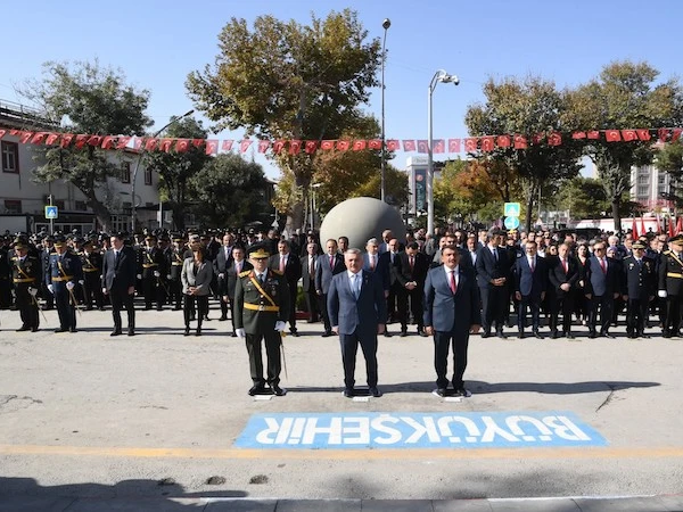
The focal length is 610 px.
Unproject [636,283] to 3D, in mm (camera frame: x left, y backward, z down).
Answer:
(-5248, -10602, 495)

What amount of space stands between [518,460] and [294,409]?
2.53 metres

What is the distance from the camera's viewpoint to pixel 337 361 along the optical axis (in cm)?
886

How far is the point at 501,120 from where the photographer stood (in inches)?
1295

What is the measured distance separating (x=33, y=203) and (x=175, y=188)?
1560 centimetres

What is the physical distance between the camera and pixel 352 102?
89.2 feet

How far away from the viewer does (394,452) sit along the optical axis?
207 inches

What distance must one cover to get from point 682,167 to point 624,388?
45.7 m

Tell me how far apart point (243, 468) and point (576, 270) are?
7.81 meters

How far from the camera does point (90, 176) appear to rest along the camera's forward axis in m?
35.0

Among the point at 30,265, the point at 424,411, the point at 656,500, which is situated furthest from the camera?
the point at 30,265

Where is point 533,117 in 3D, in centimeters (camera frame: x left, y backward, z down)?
(-1002, -3142, -723)

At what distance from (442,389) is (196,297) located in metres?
6.40

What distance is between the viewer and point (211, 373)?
8204 mm

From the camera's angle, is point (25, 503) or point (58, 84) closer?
point (25, 503)

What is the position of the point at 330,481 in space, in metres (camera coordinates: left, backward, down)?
(0.08, -4.71, 1.74)

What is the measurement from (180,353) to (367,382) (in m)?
3.54

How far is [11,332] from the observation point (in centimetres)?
1166

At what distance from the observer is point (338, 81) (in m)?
26.2

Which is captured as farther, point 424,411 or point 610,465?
point 424,411

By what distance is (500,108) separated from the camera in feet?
106

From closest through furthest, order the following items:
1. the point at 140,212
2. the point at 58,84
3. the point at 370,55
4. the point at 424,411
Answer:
the point at 424,411 → the point at 370,55 → the point at 58,84 → the point at 140,212

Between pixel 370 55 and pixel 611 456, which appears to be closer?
pixel 611 456
